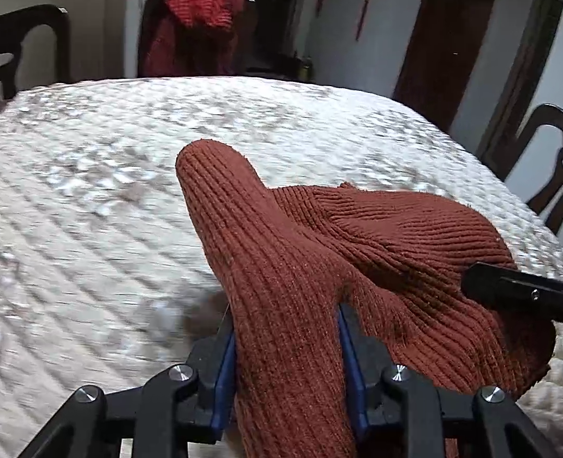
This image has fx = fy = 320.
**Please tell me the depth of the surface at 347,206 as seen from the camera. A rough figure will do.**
177 millimetres.

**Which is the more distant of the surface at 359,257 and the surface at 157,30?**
The surface at 157,30.

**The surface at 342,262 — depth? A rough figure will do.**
122 millimetres.

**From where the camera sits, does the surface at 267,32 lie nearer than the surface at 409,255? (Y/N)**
N.

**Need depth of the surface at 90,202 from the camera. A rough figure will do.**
257 millimetres.

